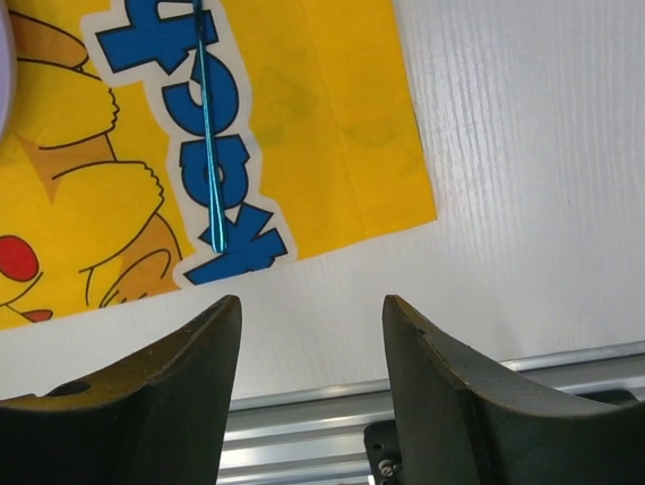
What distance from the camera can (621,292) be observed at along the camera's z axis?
0.29m

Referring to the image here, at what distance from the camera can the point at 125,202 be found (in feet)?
0.92

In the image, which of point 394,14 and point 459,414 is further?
point 394,14

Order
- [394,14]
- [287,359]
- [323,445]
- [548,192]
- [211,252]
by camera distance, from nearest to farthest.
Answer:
[394,14], [548,192], [211,252], [287,359], [323,445]

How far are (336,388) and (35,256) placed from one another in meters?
0.23

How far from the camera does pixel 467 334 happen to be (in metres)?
0.31

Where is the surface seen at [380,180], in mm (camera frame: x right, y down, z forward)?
(35, -37, 266)

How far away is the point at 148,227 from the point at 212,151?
0.07m

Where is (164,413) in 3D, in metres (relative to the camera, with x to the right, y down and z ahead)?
(-0.027, 0.029, 0.075)

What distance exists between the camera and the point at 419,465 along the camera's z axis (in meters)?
0.10

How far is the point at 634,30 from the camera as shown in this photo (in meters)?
0.23

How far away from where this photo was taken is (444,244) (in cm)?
28.1

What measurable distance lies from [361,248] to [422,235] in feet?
0.13

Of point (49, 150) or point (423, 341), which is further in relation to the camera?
point (49, 150)

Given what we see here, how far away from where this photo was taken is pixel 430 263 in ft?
0.94

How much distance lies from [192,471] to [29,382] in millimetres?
334

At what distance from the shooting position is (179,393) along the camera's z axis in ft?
0.27

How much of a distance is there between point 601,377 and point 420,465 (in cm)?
28.1

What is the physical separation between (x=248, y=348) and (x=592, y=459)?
11.65 inches

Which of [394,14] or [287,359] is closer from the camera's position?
[394,14]

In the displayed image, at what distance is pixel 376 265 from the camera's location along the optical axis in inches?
11.41

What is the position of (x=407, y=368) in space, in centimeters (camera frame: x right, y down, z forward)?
(2.1, 3.1, 11.0)

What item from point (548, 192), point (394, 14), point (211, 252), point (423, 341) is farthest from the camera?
point (211, 252)
